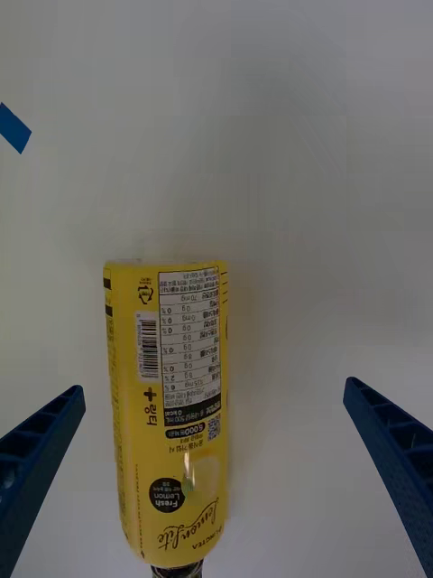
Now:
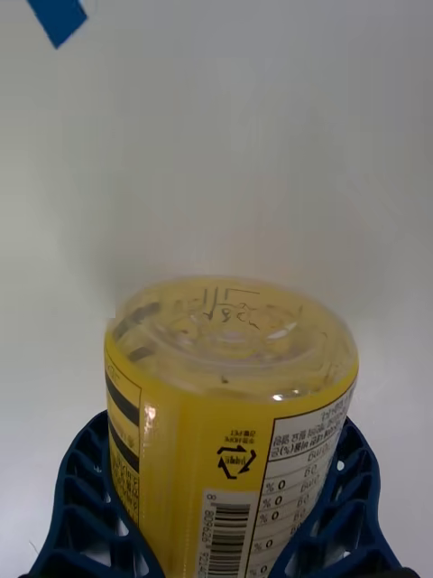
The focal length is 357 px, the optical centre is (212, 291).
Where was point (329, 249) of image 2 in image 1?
[192, 204]
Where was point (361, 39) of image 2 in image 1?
[164, 83]
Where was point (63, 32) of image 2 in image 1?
[26, 141]
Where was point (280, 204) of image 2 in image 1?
[156, 188]
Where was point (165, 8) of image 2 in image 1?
[69, 109]
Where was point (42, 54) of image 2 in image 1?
[19, 156]
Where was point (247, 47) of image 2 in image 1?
[112, 111]
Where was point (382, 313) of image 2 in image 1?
[238, 234]
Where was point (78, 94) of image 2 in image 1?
[40, 170]
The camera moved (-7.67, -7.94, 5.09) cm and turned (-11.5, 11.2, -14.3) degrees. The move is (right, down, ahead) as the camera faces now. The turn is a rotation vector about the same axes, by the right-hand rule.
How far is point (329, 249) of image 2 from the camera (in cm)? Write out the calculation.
In image 1: (192, 204)
Lens distortion: small
Without the rotation = (192, 204) rotated by (11.5, -11.2, 14.3) degrees = (151, 108)
Shift in x = 151 - 329 = -178 px
Pixels from centre = 151 - 212 = -61 px
Depth = (focal length · move right - pixels from centre · move ahead) / shift = (357 · (-7.67) - (-61) · 5.09) / (-178) = (-2738.19 - (-310.49)) / (-178) = -2427.7 / (-178) = 13.6 cm
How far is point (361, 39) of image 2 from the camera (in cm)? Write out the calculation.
In image 1: (164, 83)
Lens distortion: too large to triangulate
Depth ≈ 11.5 cm
